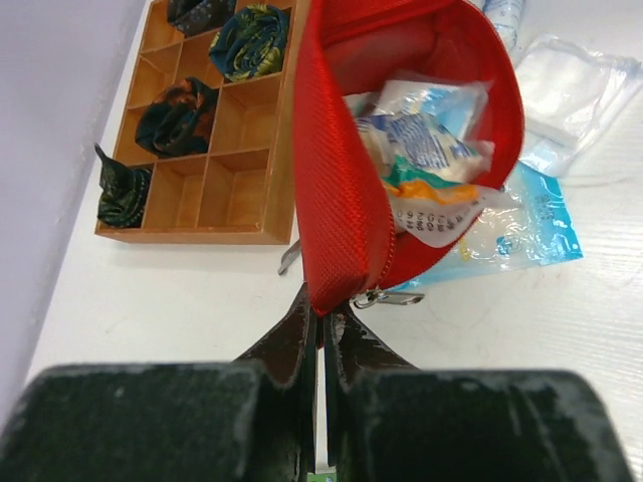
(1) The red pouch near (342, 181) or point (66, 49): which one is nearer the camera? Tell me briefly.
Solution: The red pouch near (342, 181) sits closer.
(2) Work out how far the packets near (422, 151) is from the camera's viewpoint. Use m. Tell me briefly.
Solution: 0.146 meters.
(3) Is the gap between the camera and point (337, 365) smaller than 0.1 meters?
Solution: yes
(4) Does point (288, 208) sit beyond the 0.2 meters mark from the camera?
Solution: yes
